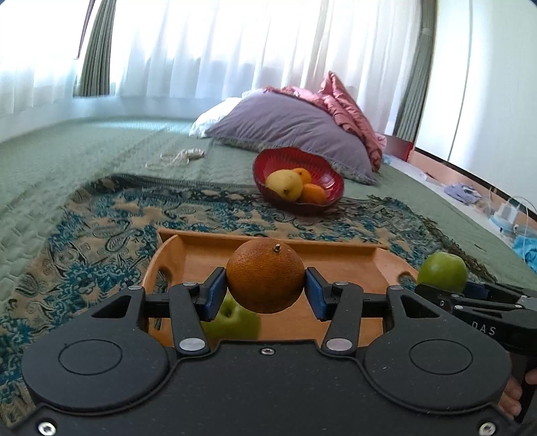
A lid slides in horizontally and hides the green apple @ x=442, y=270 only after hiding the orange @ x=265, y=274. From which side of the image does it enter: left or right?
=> left
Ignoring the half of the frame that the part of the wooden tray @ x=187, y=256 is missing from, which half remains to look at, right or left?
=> left
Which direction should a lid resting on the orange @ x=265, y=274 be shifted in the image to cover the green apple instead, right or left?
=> right
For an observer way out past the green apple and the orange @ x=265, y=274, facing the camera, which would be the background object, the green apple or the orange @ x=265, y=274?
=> the orange
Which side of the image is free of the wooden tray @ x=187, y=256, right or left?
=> right
